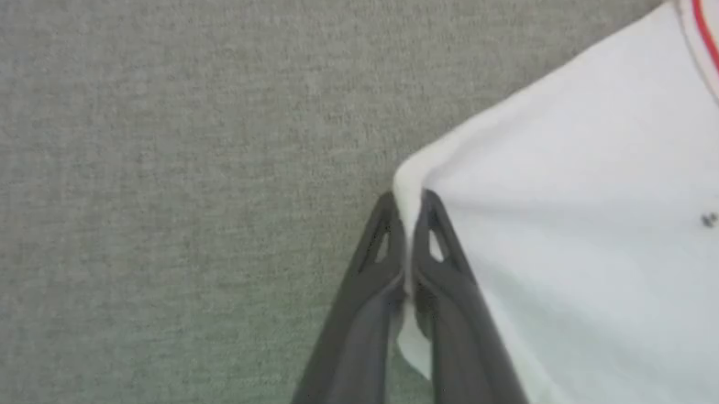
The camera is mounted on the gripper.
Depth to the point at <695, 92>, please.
12.3 centimetres
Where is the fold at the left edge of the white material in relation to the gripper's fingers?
The fold is between the tips of the gripper's two fingers.
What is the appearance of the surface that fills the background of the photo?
It is a grey surface with a woven, fabric-like texture.
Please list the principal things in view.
White cloth with red trim, dark gripper fingers, grey textured surface
